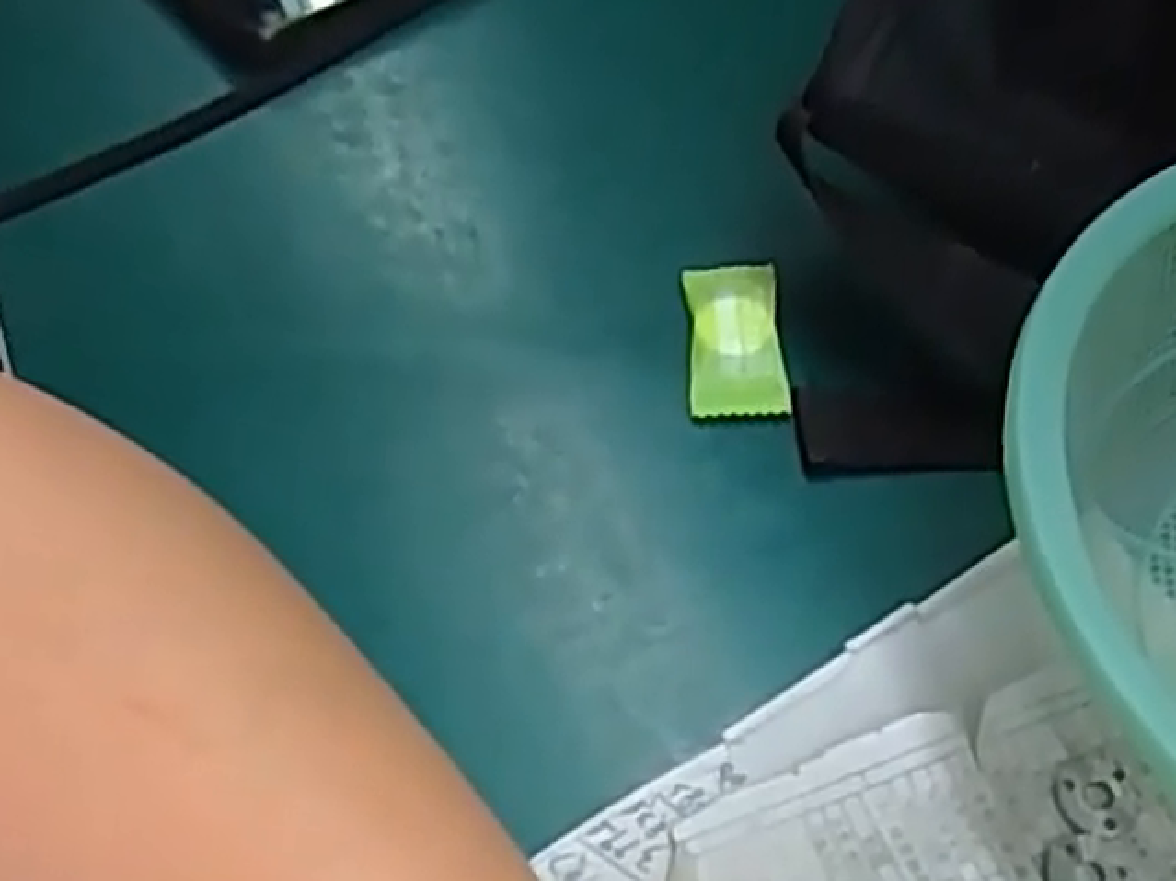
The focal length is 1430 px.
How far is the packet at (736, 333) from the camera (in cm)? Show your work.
Opposite edges: (731, 265), (741, 420)
Physical size ~ 3.8 cm
Size in pixels = sqrt((741 - 731)**2 + (420 - 265)**2) = 155 px
Distance = focal length * physical size / size in pixels = 1430 * 3.8 / 155 = 35.1 cm
